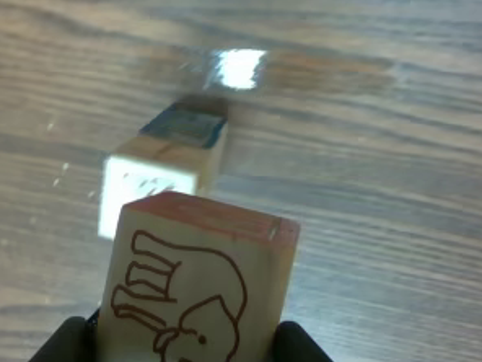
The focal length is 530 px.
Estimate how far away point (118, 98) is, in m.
0.263
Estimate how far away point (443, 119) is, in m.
0.236
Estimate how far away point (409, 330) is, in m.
0.265
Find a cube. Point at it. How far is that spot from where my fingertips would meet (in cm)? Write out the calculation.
Where the fingertips would meet: pixel (196, 348), depth ≈ 9.5 cm
Cube: pixel (204, 253), depth ≈ 8.9 cm
Forward = object depth − fingertip depth = 8.9 − 9.5 = -0.6 cm
Right of the fingertips ≈ 0.1 cm
Down from the fingertips ≈ -1.8 cm
Straight-line distance = √(forward² + right² + down²) = √((-0.6)² + 0.1² + (-1.8)²) = 1.9 cm
